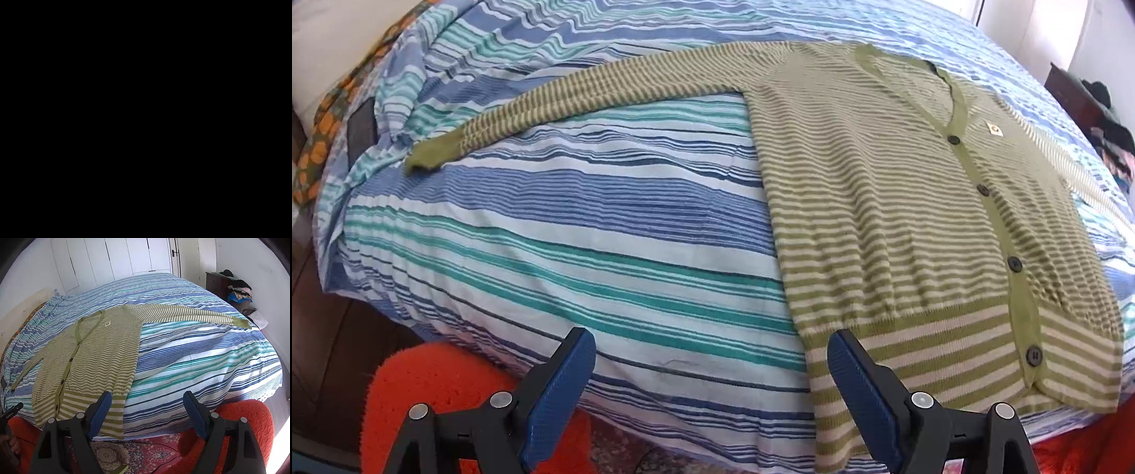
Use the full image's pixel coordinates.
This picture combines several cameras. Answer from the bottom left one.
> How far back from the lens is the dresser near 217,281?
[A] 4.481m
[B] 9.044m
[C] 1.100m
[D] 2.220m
C
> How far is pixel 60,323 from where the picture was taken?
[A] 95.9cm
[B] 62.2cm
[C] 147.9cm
B
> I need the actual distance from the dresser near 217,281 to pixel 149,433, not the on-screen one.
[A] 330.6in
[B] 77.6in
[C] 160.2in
B
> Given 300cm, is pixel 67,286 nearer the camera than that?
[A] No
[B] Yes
B
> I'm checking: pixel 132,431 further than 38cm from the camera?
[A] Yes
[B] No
B
